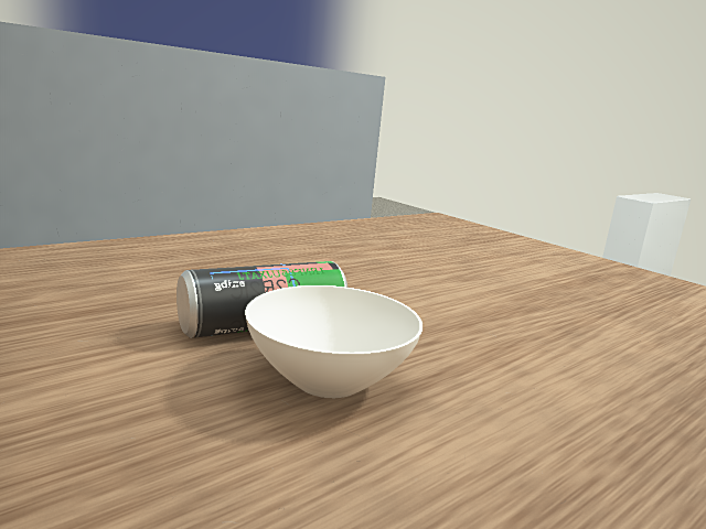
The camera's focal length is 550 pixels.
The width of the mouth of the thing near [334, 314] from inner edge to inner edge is 11.6 cm.
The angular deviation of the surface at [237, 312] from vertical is 0°.
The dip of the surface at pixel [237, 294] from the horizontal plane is 60°.
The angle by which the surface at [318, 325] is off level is 51°.
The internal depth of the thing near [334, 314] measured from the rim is 4.4 cm.
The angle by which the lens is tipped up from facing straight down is 74°.
